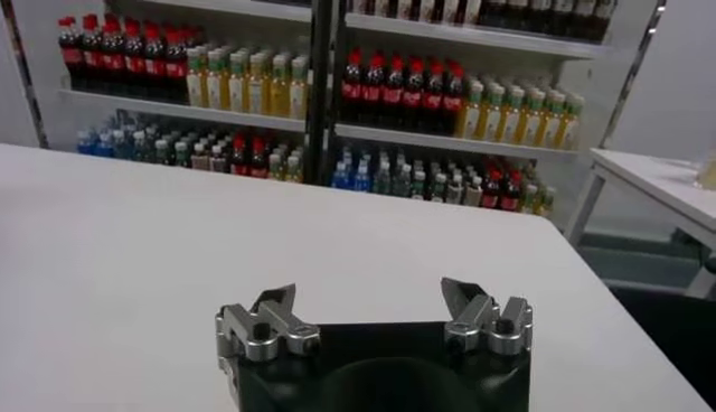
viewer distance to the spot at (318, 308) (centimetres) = 40
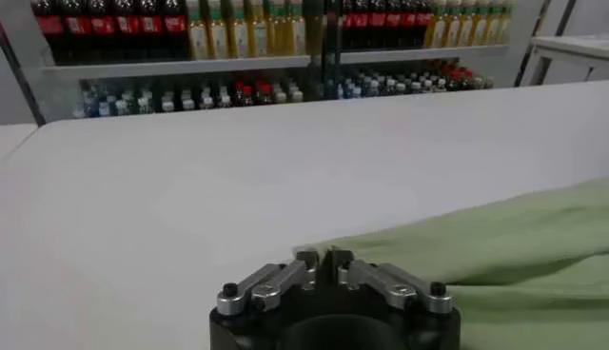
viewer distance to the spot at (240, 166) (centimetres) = 39
